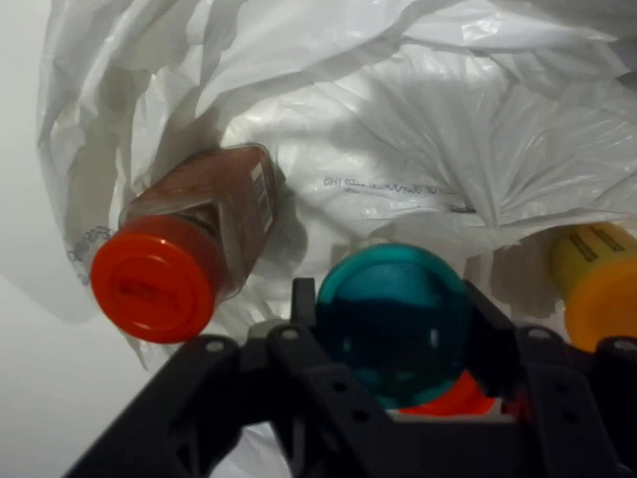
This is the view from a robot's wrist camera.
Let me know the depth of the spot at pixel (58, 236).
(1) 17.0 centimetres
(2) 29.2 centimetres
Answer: 2
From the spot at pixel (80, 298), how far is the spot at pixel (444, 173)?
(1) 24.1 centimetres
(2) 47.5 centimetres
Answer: 1
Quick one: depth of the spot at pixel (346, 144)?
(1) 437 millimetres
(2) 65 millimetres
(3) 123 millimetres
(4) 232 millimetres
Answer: 4
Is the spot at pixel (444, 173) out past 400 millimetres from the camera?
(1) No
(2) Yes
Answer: 1
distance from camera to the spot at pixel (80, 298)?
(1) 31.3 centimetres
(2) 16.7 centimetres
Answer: 1
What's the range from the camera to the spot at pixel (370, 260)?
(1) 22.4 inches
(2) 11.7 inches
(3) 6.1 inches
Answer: 3
